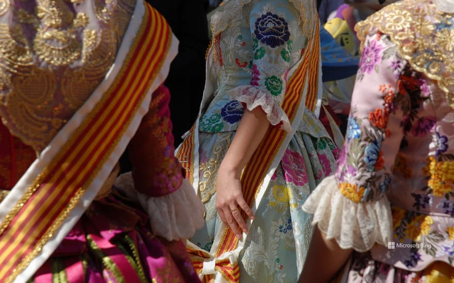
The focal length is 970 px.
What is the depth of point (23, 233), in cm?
170.7
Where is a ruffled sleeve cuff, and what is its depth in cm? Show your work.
Pixel: (168, 209)
Opposite edges: (115, 182), (202, 226)
Size in the image = √((202 − 115)² + (226 − 182)²) = 97 px
Real size ≈ 19.0 cm
Distance from the camera = focal length × real size / size in the image = 970 × 19.0 / 97 = 190.0 cm
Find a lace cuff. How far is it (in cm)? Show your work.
Pixel: (350, 217)
Opposite edges: (308, 198), (391, 237)
Size in the image = √((391 − 308)² + (237 − 198)²) = 92 px
Real size ≈ 16.5 cm
Distance from the camera = focal length × real size / size in the image = 970 × 16.5 / 92 = 174.0 cm
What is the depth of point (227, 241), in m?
2.310
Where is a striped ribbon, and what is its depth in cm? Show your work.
Pixel: (276, 134)
Opposite edges: (219, 255), (318, 25)
Size in the image = √((318 − 219)² + (255 − 25)²) = 250 px
Real size ≈ 62.2 cm
Distance from the camera = focal length × real size / size in the image = 970 × 62.2 / 250 = 241.3 cm
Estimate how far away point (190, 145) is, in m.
2.453
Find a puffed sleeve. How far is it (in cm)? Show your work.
Pixel: (365, 153)
Opposite edges: (346, 247), (388, 39)
Size in the image = √((388 − 346)² + (247 − 39)²) = 212 px
Real size ≈ 38.4 cm
Distance from the camera = focal length × real size / size in the image = 970 × 38.4 / 212 = 175.7 cm
